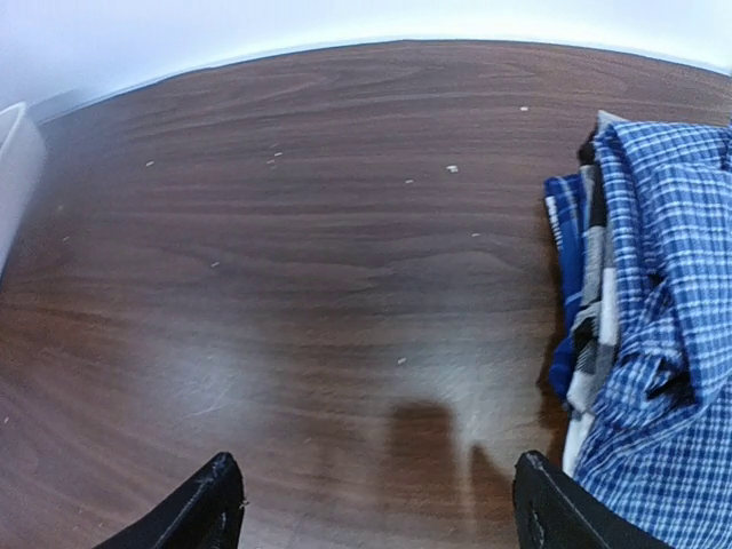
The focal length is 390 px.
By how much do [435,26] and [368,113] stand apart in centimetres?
13.7

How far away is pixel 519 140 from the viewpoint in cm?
26.0

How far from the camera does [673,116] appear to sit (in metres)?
0.248

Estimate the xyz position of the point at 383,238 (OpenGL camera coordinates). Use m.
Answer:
(0.008, 0.022, -0.248)

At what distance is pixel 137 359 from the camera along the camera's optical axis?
0.246 meters

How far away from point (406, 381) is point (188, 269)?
6.96 inches

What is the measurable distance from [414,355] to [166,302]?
18.3cm

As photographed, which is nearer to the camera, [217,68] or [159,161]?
[159,161]

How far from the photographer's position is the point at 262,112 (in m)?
0.317

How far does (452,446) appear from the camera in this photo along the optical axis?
7.61 inches

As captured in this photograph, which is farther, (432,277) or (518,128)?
(518,128)

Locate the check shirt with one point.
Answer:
(663, 343)

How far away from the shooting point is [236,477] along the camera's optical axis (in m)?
0.089

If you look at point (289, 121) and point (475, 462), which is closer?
point (475, 462)

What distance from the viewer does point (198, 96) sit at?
350 millimetres

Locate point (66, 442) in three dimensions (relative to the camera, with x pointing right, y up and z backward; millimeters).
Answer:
(-252, -140, -230)

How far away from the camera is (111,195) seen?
320mm

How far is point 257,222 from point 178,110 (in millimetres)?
195
